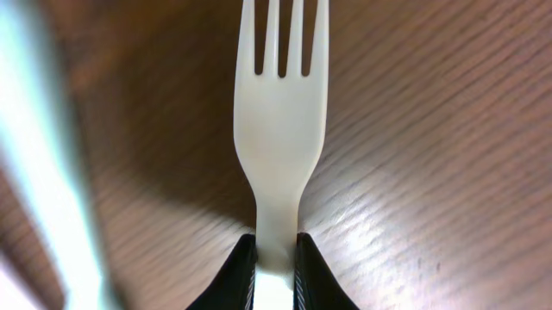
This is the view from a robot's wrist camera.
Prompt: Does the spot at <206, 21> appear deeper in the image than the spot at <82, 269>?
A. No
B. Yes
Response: A

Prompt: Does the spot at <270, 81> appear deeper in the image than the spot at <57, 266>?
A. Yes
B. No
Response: B

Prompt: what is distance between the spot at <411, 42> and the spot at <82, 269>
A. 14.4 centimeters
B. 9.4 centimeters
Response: A

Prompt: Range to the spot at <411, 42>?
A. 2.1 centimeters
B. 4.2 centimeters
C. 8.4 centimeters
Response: C

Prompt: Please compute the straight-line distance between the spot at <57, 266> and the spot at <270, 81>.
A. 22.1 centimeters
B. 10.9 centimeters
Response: B

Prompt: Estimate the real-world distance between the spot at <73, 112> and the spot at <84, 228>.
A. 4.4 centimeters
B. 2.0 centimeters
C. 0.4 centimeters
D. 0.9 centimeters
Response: A

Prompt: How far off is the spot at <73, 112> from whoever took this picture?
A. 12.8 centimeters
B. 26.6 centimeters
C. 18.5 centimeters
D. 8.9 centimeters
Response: D

